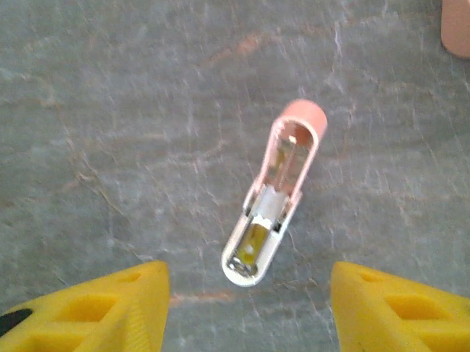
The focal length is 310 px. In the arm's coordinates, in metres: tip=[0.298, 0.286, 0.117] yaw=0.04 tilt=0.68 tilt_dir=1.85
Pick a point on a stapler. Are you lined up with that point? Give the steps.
Stapler: pixel (271, 203)
Going straight down, the gripper lands at: (277, 251)
Offset right in the image ≈ -0.003 m
Offset up in the image ≈ 0.027 m
Image right, in the arm's axes = (cos(yaw), sin(yaw)) = (cos(0.04), sin(0.04)) = (0.999, 0.040)
Image up, in the arm's axes = (-sin(yaw), cos(yaw)) = (-0.040, 0.999)
Move = offset right × image right + offset up × image up = -0.003 × (0.999, 0.040) + 0.027 × (-0.040, 0.999) = (-0.004, 0.027) m
Goal = tip + move = (0.298, 0.286) + (-0.004, 0.027) = (0.294, 0.313) m
Length of the move = √((-0.004)² + 0.027²) = 0.027 m
Lined up (within 0.02 m)? 0.027 ≥ 0.02, so no
